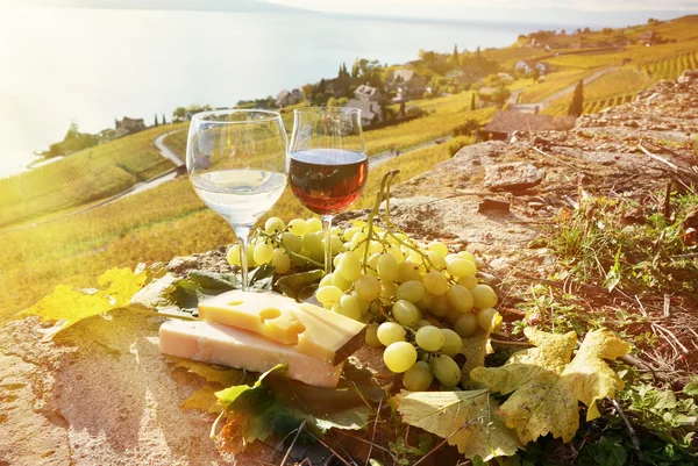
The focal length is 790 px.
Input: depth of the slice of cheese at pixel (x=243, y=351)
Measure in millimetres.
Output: 600mm
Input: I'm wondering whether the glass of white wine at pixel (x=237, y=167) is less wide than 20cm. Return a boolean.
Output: true
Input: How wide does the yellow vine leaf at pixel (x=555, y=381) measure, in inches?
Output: 4.0in
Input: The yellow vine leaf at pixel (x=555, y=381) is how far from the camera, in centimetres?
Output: 56.2cm
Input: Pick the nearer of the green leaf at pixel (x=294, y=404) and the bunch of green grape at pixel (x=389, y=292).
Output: the green leaf
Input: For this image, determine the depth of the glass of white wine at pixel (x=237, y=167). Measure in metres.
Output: 0.664m
